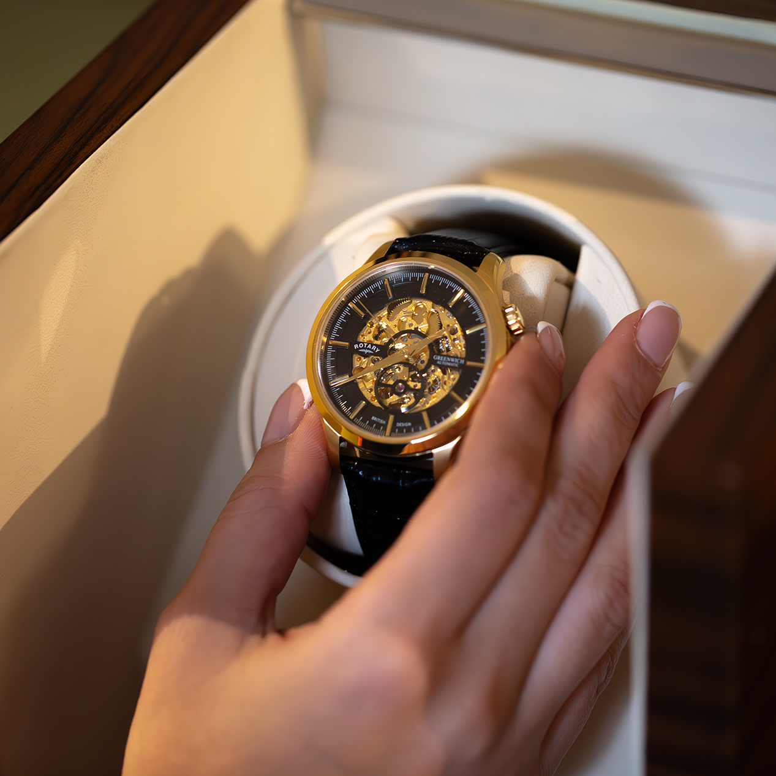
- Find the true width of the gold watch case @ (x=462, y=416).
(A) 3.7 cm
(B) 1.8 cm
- A
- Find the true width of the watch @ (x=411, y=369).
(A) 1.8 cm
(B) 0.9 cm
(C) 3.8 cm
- C
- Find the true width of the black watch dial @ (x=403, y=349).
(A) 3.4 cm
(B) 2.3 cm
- A
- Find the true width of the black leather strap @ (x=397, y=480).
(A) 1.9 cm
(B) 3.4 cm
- A
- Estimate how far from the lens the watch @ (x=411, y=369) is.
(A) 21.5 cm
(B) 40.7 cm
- A
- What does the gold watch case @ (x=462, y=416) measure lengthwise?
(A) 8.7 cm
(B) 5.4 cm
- B
